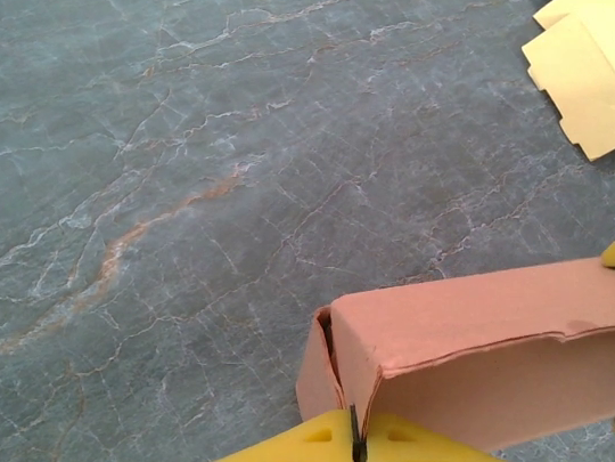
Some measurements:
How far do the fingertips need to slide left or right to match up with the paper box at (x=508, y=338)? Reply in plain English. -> Compared with the fingertips, the paper box at (x=508, y=338) sits off to the side by 0.029 m right.
